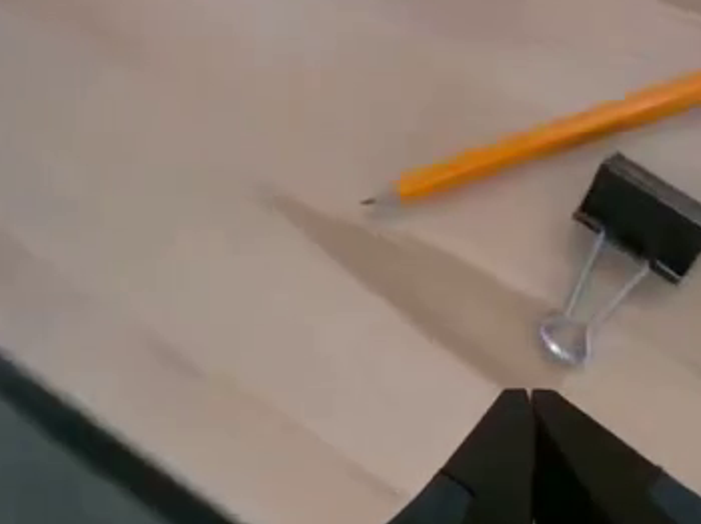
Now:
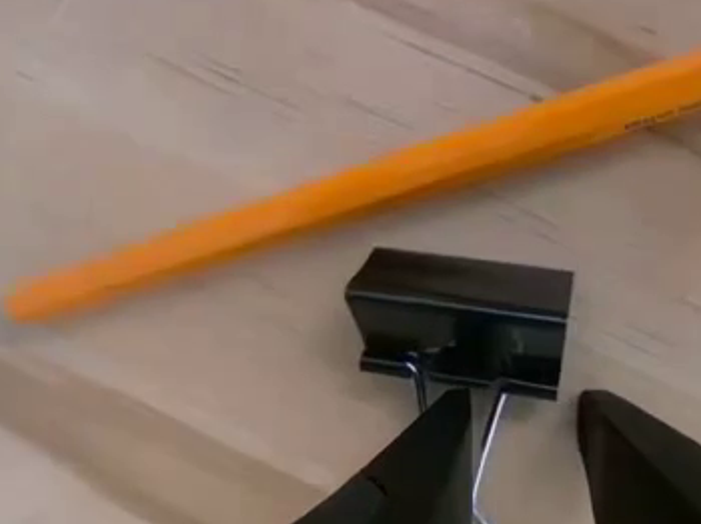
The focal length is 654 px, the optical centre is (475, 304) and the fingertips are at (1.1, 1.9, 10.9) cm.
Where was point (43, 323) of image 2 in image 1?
[416, 198]
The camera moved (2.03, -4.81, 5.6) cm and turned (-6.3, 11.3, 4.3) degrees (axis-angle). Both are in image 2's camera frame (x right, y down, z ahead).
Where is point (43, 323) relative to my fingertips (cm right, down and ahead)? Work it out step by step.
Match in image 1: (416, 198)
Lens distortion: small
Corrected for the turn = (416, 198) rotated by (6.3, -11.3, -4.3) degrees = (267, 127)
Shift in x = 267 - 43 = 224 px
Pixels from centre = 267 - 475 = -208 px
Depth = (focal length * move right - pixels from centre * move ahead) / shift = (654 * 2.03 - (-208) * 5.6) / 224 = (1327.62 - (-1164.8)) / 224 = 2492.42 / 224 = 11.1 cm
Right of the camera = (x - centre x) * depth / focal length = (43 - 475) * 11.1 / 654 = -7.3 cm
Down from the camera = (y - centre y) * depth / focal length = (323 - 304) * 11.1 / 654 = 0.3 cm
From the fingertips = (right, down, depth) - fingertips = (-7.3, 0.3, 11.1) - (1.1, 1.9, 10.9) = (-8.4, -1.6, 0.2) cm
Between the fingers? no
